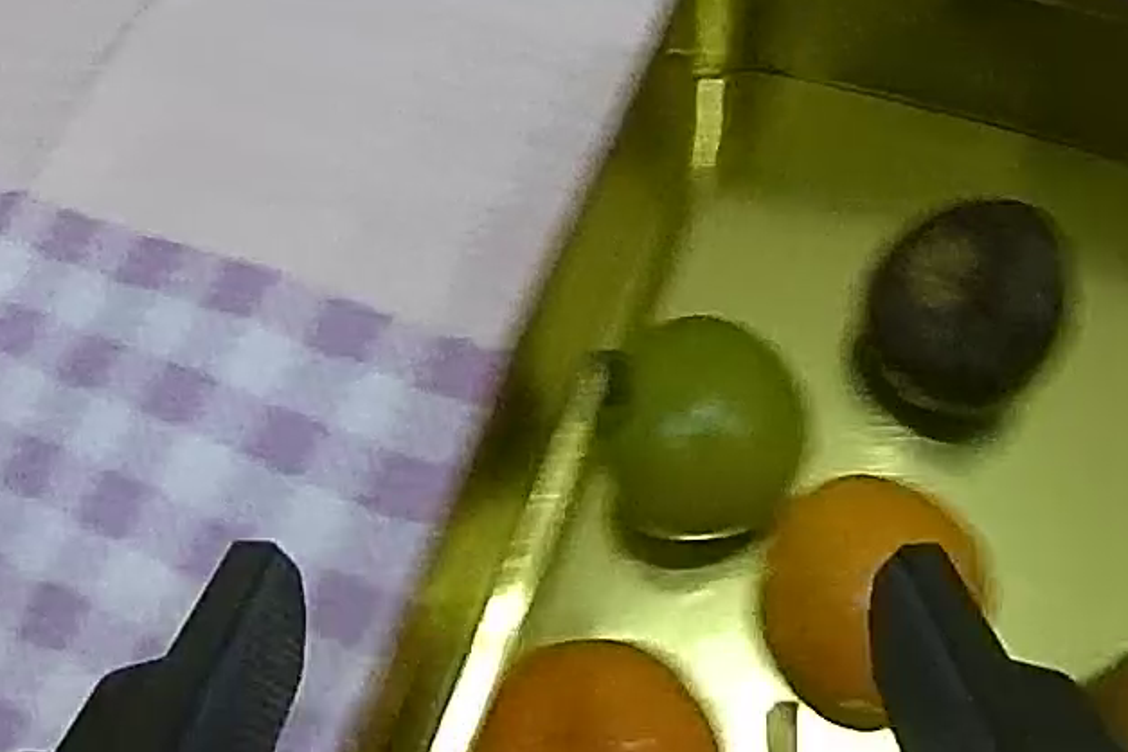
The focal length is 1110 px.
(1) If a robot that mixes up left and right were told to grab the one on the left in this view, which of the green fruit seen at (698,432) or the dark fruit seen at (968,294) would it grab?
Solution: the dark fruit
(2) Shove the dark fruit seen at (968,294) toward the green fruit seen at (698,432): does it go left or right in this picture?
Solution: left
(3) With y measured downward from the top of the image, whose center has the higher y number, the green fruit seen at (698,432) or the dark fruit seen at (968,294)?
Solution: the green fruit
